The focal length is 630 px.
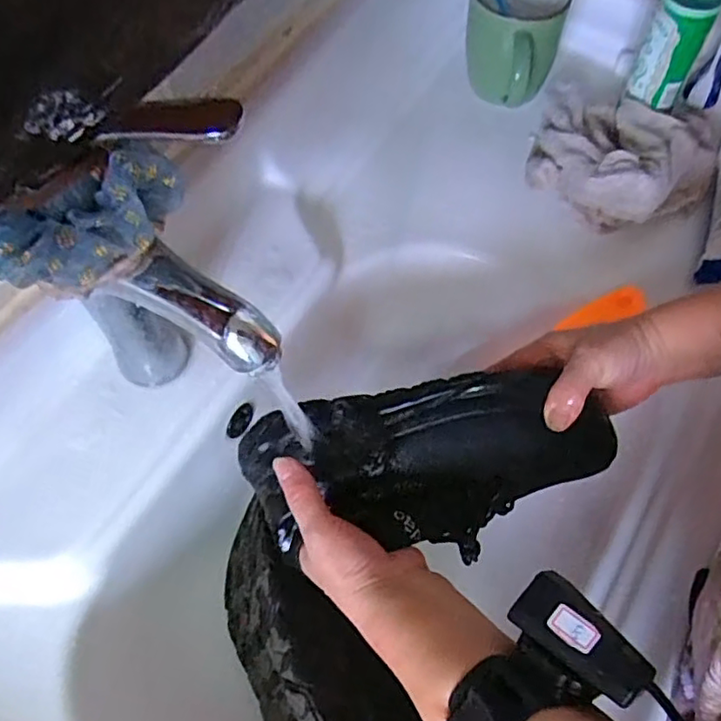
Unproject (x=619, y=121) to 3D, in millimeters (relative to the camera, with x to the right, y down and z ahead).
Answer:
(229, -200, 568)

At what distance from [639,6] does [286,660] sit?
679 mm

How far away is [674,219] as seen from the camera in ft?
1.808

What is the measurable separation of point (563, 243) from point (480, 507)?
0.273m

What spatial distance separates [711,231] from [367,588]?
1.368 feet

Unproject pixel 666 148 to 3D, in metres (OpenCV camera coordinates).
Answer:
(0.259, -0.171, 0.539)

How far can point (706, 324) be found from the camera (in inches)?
15.07

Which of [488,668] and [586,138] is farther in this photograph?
[586,138]

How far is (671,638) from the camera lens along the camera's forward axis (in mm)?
346

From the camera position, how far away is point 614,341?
39.2cm

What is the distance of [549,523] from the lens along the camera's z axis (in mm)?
502

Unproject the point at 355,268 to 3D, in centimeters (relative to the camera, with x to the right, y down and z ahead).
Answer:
(0.0, -7.2, 56.4)

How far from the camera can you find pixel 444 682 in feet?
0.929

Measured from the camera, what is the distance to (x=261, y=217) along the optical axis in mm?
539

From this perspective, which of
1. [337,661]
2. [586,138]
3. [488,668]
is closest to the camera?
[488,668]

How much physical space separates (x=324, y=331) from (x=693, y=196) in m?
0.349

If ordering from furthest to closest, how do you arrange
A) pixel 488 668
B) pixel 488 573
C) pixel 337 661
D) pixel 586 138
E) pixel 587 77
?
pixel 587 77, pixel 586 138, pixel 488 573, pixel 337 661, pixel 488 668

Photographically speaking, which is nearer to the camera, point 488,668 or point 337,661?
point 488,668

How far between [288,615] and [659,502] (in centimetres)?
27.0

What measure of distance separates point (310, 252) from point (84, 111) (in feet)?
1.036

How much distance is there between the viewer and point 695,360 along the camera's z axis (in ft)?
1.289

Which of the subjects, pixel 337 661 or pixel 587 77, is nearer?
pixel 337 661

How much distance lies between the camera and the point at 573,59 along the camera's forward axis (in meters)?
0.680
